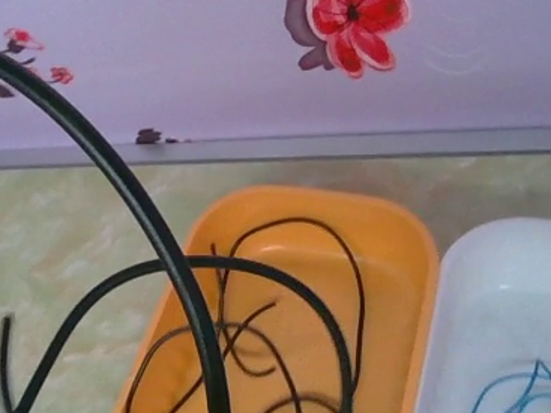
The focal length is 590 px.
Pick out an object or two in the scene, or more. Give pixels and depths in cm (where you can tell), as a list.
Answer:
- black cable (131, 194)
- orange tray (404, 295): 40.5 cm

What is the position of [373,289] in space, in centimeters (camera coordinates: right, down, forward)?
(6.7, 5.7, 41.4)

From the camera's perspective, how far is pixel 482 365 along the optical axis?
37.7 centimetres

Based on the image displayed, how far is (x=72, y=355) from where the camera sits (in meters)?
0.437

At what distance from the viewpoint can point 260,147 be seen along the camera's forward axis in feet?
1.741

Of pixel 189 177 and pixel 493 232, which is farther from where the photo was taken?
pixel 189 177

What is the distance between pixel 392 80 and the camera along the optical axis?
470mm

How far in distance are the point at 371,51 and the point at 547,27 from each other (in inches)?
4.58

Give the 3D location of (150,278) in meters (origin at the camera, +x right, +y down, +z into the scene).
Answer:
(-0.100, 0.058, 0.462)

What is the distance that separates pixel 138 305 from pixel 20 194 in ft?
0.621

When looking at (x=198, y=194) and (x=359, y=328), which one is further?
(x=198, y=194)

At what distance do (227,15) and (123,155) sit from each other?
0.638 feet

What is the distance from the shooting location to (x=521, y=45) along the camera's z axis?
431mm

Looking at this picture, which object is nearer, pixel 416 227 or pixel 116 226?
pixel 416 227

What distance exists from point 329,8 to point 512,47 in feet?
0.434

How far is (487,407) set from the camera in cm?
36.3

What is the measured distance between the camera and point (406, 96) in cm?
48.4

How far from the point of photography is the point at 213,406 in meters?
0.084
